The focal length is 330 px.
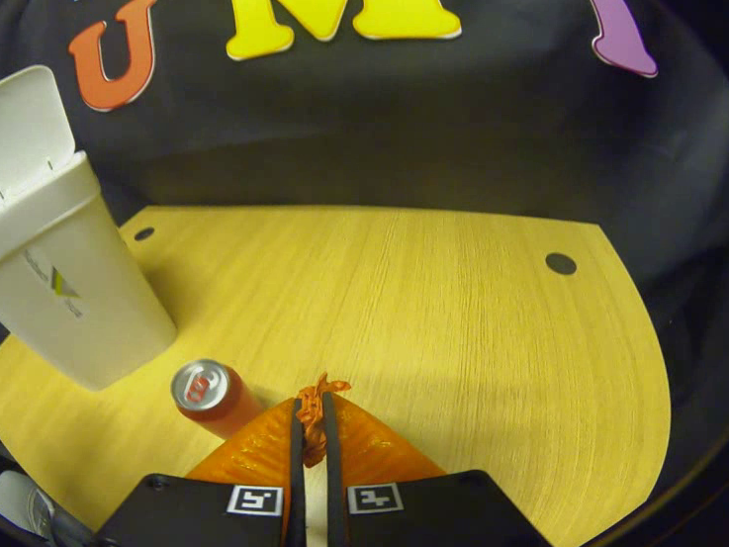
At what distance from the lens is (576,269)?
455mm

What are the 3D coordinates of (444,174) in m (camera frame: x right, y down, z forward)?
(0.145, -0.193, 0.517)

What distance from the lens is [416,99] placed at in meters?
0.405

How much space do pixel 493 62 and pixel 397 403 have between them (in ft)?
1.700

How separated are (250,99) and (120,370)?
52.9cm

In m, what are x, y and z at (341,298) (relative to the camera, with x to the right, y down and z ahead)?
(-0.031, 0.039, 0.440)

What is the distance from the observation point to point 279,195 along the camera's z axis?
1.982ft

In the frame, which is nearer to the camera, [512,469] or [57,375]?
[512,469]

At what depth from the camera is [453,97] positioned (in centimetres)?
39.2

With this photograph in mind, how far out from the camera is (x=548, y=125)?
39.2 centimetres

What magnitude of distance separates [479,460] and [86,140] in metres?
1.044

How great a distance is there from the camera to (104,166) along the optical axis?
1.853 feet

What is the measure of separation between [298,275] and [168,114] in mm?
443

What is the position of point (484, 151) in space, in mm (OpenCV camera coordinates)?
(206, -223, 463)

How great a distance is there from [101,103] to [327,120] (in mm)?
543

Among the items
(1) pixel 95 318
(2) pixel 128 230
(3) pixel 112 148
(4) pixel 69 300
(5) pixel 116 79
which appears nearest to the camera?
(4) pixel 69 300

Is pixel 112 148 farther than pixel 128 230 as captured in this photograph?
No

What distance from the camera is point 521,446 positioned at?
254 mm

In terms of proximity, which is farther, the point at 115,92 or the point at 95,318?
the point at 115,92

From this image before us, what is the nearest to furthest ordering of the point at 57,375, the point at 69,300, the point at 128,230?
the point at 69,300
the point at 57,375
the point at 128,230

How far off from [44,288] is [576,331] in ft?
2.132

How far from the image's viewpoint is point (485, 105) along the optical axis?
0.392 metres

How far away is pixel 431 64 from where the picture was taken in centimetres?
35.4
